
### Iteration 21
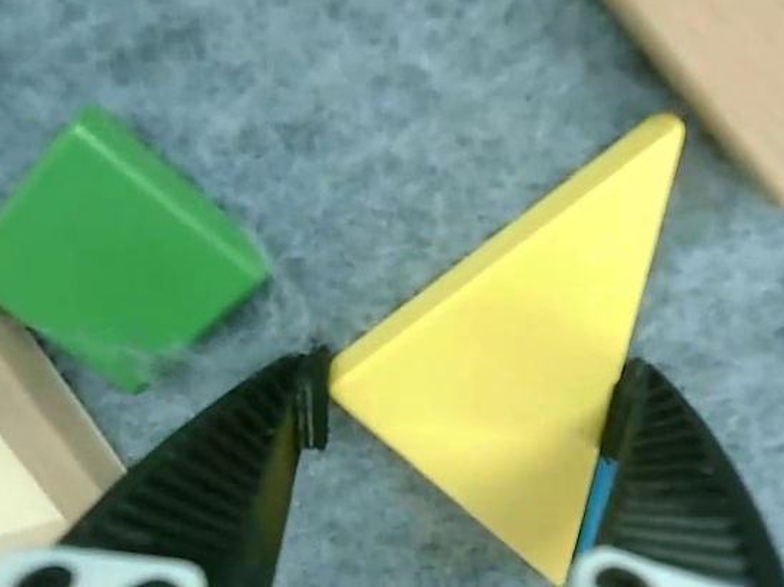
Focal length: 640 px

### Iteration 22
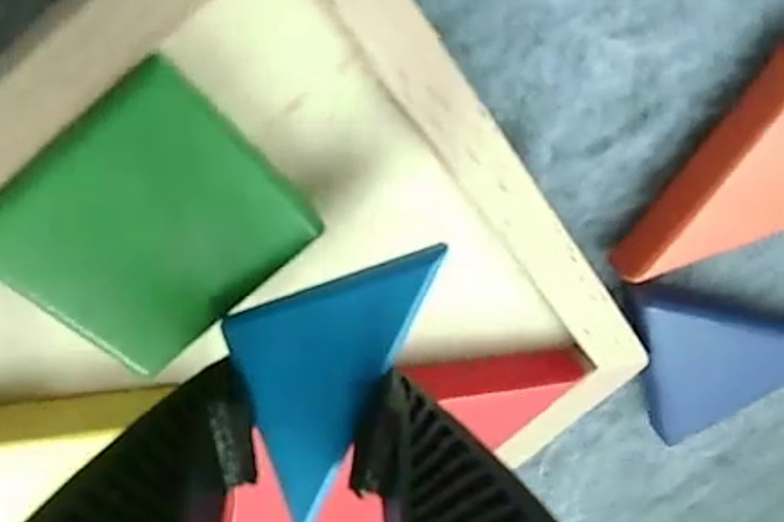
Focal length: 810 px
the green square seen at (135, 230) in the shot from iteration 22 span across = 0.033 m.
